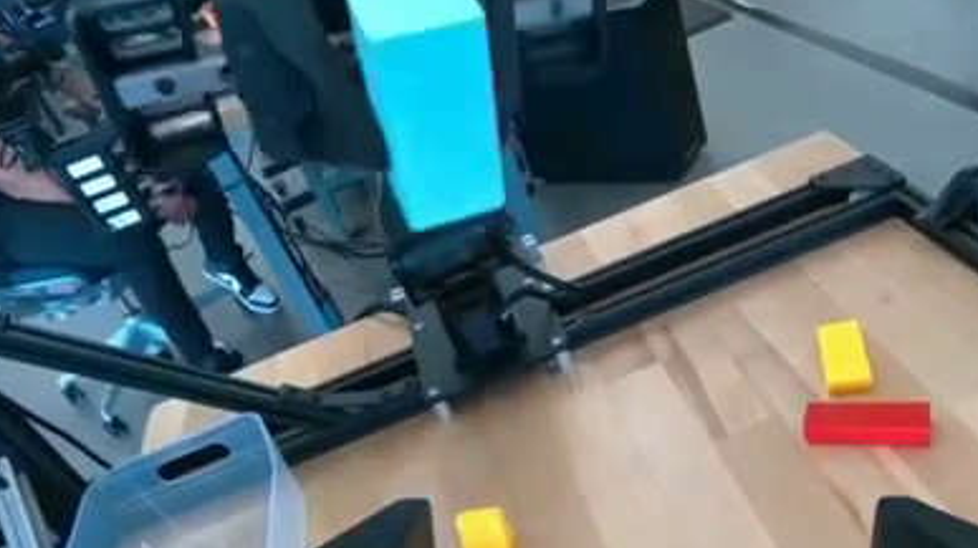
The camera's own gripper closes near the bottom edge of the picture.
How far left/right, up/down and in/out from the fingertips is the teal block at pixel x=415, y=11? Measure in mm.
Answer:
left: 59 / up: 77 / forward: 158
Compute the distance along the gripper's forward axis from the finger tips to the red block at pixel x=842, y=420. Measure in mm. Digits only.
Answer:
390
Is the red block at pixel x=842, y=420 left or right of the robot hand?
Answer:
right
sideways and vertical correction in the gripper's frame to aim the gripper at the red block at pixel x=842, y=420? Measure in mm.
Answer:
right: 154 / down: 142
